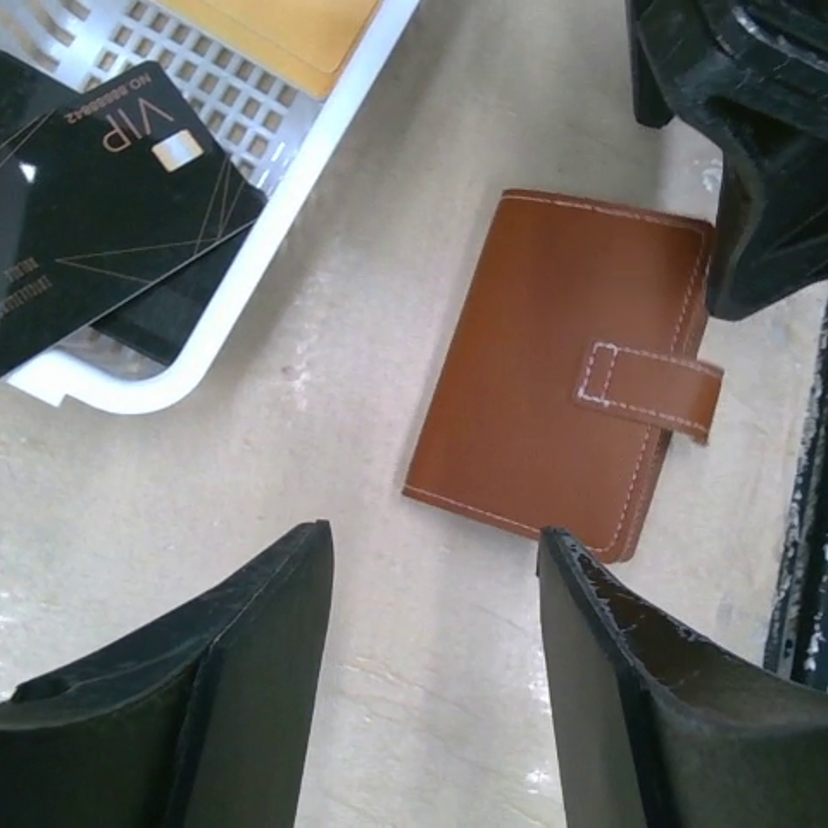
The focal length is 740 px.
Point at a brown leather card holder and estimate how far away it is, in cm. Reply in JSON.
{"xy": [575, 378], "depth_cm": 22.0}
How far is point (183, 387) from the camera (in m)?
0.194
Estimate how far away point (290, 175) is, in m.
0.201
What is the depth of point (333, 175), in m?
0.243
